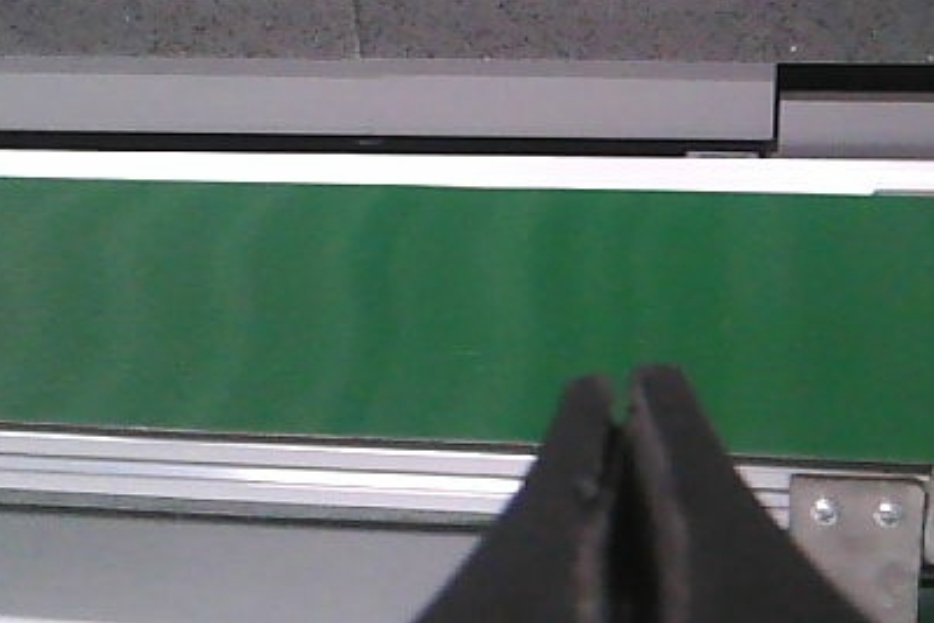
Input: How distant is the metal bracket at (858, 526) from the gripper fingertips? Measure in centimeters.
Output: 20.1
